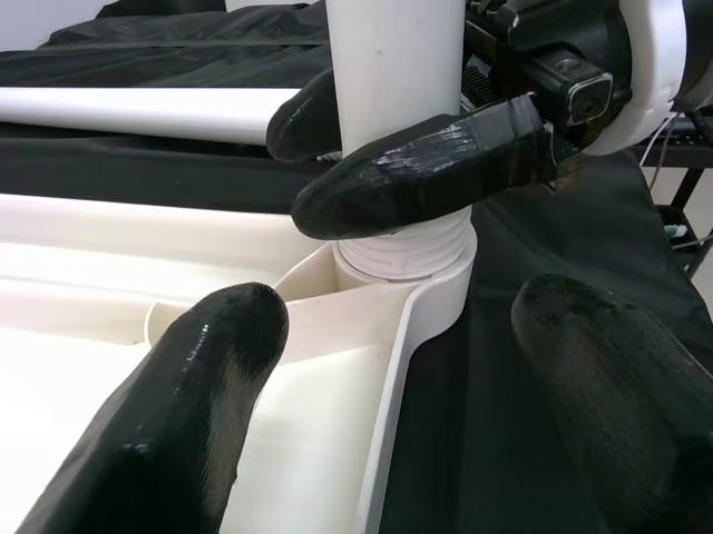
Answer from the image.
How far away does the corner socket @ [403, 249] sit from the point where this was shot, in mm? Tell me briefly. 158 mm or so.
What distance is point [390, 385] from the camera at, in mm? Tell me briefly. 137 mm.
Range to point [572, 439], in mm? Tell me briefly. Estimated at 76 mm.
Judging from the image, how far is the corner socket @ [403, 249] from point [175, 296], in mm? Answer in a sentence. I get 107 mm.
